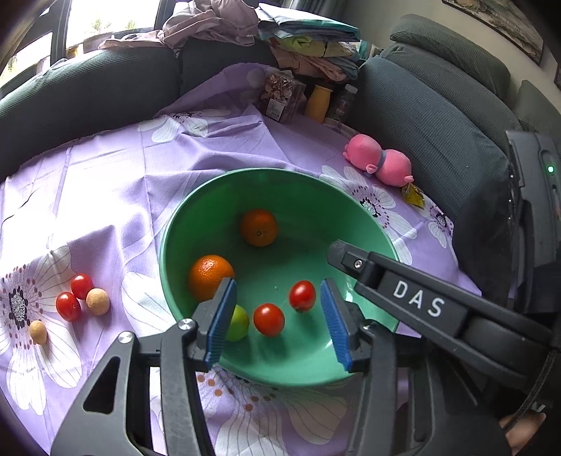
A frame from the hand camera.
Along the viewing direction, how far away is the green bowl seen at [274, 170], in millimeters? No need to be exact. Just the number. 222
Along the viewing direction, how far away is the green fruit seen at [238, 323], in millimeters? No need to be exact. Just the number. 157
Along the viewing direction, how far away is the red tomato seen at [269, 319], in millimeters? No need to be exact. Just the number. 167
